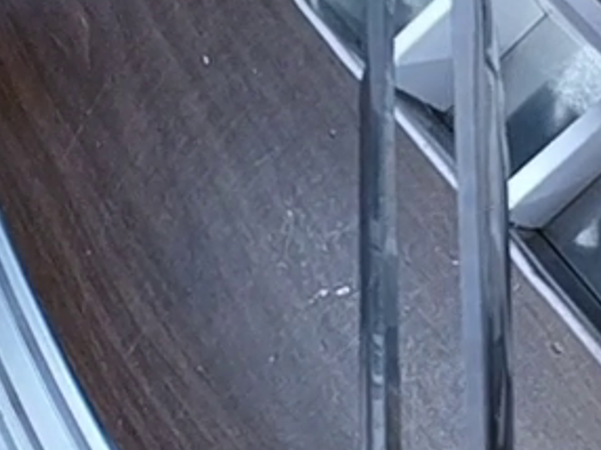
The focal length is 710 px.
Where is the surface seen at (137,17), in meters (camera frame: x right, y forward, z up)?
(-0.069, 0.283, 0.084)

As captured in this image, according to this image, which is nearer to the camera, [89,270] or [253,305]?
[253,305]

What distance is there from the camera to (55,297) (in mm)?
300

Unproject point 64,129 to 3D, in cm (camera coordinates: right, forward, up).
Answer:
(-10.5, 30.3, 4.1)

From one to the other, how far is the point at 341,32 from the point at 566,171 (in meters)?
0.063

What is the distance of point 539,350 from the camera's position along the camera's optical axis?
0.191m

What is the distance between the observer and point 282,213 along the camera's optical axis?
0.238 meters

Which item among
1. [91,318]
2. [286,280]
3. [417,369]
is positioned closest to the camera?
[417,369]

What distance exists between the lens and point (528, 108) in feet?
0.627

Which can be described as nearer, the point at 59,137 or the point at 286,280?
the point at 286,280

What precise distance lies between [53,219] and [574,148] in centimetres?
23.4

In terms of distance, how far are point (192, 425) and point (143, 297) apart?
0.052m

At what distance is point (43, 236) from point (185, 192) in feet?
0.285

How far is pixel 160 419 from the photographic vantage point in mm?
264

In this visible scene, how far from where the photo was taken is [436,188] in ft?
0.687

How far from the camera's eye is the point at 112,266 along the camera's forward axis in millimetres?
281

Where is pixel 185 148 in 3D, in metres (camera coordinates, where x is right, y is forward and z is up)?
(-0.043, 0.263, 0.028)

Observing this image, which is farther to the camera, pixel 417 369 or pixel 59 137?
pixel 59 137

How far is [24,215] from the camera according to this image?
1.033 ft

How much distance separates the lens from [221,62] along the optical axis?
0.843 feet

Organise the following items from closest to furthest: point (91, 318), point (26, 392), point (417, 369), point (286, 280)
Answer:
point (417, 369)
point (286, 280)
point (91, 318)
point (26, 392)

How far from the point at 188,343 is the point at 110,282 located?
4.7cm
